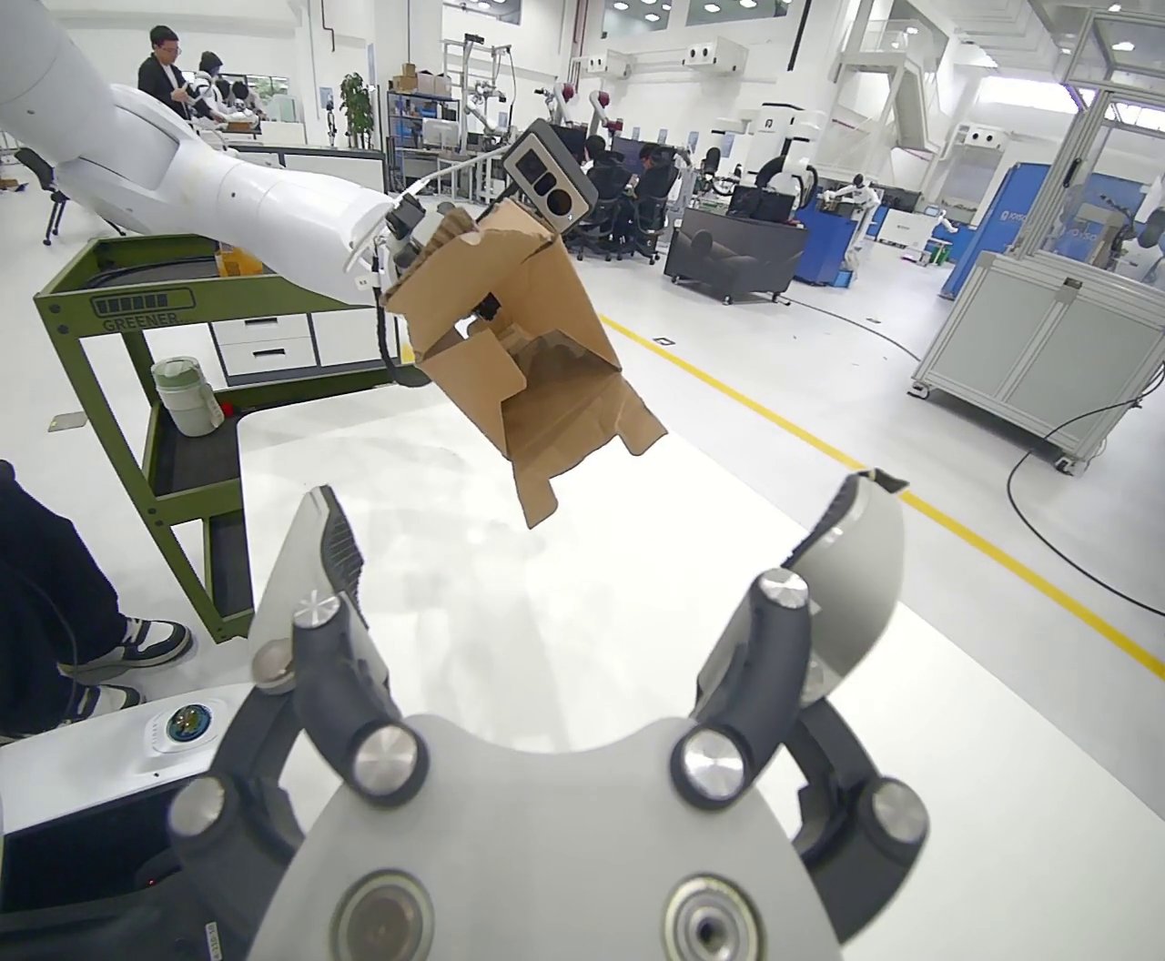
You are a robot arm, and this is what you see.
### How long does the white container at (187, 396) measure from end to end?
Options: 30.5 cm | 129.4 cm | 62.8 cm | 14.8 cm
14.8 cm

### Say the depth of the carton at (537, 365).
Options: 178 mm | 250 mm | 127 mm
250 mm

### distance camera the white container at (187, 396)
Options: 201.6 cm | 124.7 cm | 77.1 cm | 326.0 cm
77.1 cm

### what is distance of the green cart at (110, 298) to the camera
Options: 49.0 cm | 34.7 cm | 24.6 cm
49.0 cm

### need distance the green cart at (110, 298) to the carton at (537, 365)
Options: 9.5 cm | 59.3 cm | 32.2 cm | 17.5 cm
59.3 cm

